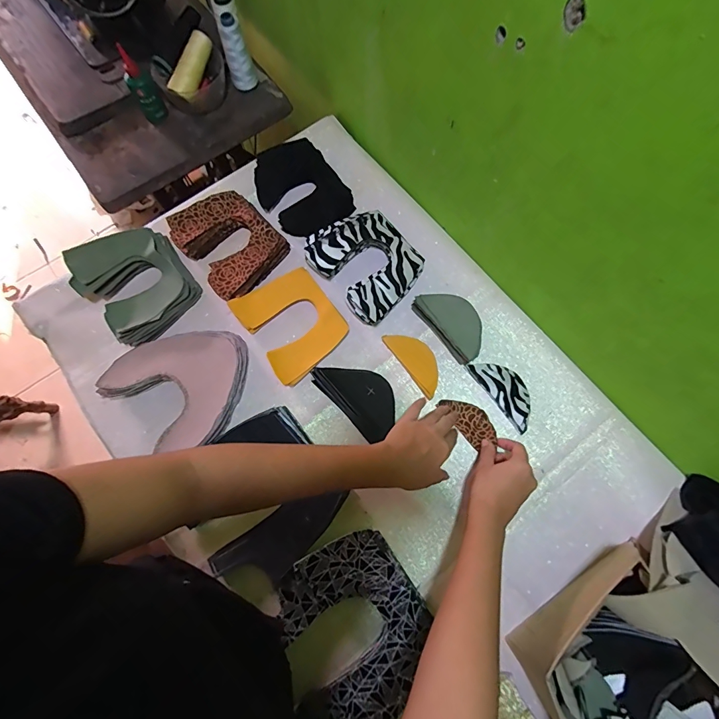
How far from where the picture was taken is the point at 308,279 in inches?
23.66

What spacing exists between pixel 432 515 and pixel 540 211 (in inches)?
15.79

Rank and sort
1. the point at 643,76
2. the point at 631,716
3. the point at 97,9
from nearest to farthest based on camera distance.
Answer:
1. the point at 643,76
2. the point at 631,716
3. the point at 97,9

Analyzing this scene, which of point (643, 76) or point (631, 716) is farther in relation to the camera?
point (631, 716)

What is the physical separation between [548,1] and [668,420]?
0.47m

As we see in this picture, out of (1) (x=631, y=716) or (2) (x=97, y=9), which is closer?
(1) (x=631, y=716)

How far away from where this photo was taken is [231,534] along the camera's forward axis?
514 mm

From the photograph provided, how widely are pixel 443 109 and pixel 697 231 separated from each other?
31.8 cm

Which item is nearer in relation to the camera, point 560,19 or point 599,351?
point 560,19

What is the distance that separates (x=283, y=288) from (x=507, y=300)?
1.149 ft

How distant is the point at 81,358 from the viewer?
23.49 inches

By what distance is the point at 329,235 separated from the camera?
59.0cm

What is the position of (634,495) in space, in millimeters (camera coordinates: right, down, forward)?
(361, 178, 514)

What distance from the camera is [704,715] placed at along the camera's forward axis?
41.6 cm

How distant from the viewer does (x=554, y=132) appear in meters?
0.39

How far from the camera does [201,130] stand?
72.2 centimetres

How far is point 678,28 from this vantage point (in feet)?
0.89

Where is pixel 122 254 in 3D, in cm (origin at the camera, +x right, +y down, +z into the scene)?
(-35.2, -15.6, 58.0)

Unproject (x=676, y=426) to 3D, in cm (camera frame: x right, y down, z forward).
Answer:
(39.8, 8.5, 49.2)

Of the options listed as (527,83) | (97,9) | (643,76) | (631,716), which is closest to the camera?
(643,76)

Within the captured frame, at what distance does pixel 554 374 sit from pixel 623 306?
154mm

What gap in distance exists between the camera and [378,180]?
69.6cm

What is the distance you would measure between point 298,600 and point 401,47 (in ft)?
2.29
